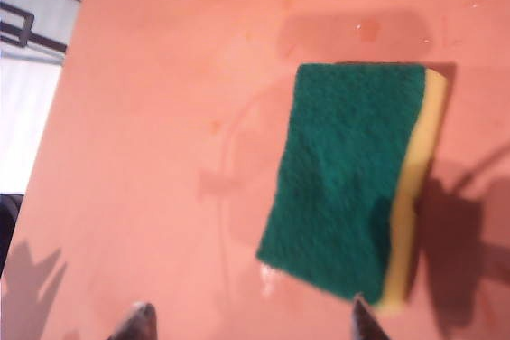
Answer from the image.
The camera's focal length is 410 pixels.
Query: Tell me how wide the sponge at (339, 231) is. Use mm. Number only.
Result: 69
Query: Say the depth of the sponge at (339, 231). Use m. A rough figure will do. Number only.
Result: 0.18
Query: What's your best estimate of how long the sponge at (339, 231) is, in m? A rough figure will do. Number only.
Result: 0.10
